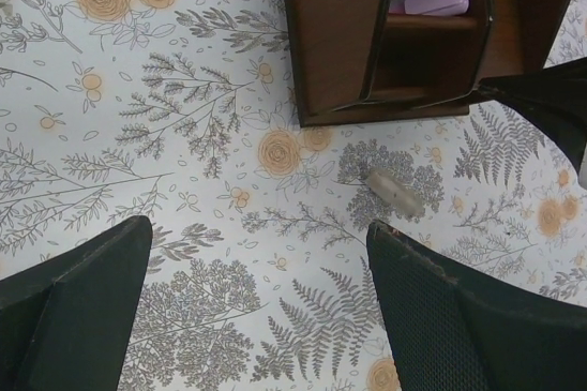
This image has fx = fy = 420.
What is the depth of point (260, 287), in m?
0.350
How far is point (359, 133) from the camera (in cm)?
39.4
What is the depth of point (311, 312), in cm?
36.8
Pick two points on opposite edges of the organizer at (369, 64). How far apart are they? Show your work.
Physical size ~ 21.8 cm
Edge pixels: (288, 22), (565, 7)
Size in the image = sqrt((565 - 288)**2 + (22 - 7)**2) = 277 px
